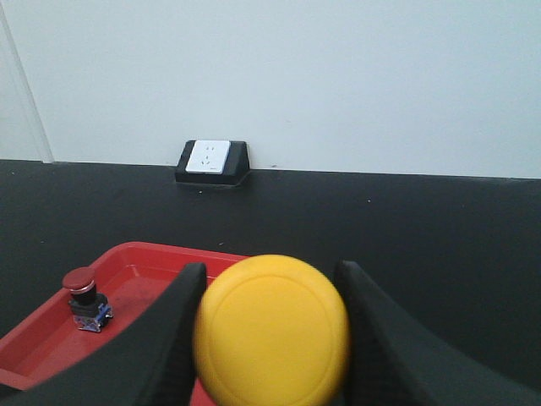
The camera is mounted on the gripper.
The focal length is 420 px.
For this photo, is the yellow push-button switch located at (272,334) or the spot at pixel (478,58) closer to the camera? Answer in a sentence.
Looking at the yellow push-button switch located at (272,334) and the spot at pixel (478,58), what sits nearer the lens is the yellow push-button switch located at (272,334).
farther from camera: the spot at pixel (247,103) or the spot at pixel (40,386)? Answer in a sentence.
Between the spot at pixel (40,386) and the spot at pixel (247,103), the one that lies farther from the camera is the spot at pixel (247,103).
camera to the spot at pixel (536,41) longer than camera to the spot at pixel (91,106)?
No
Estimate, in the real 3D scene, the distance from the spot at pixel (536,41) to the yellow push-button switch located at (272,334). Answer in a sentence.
Between the spot at pixel (536,41) and the yellow push-button switch located at (272,334), the distance is 79.3 cm.
